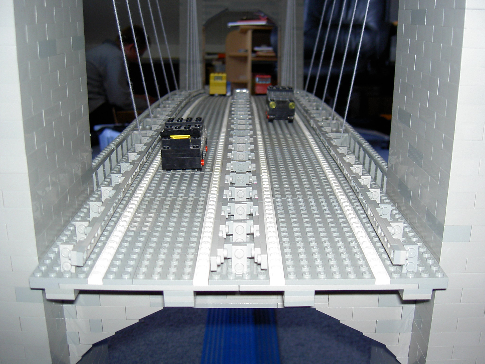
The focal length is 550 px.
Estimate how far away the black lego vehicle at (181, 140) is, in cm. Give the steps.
Endpoints: (181, 117), (181, 169)
Physical size: about 4.5 cm
Size in the image = 169 - 117 = 52 px
Distance from the camera = focal length * physical size / size in the image = 550 * 4.5 / 52 = 47.6 cm
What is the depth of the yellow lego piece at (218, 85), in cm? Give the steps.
Endpoints: (218, 72), (218, 94)
Physical size: about 4.3 cm
Size in the image = 94 - 72 = 22 px
Distance from the camera = focal length * physical size / size in the image = 550 * 4.3 / 22 = 107.5 cm
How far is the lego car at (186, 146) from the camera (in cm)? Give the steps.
Endpoints: (181, 117), (181, 169)
Physical size: about 4.5 cm
Size in the image = 169 - 117 = 52 px
Distance from the camera = focal length * physical size / size in the image = 550 * 4.5 / 52 = 47.6 cm
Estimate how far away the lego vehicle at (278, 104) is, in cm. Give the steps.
Endpoints: (280, 85), (280, 119)
Physical size: about 4.4 cm
Size in the image = 119 - 85 = 34 px
Distance from the camera = focal length * physical size / size in the image = 550 * 4.4 / 34 = 71.2 cm
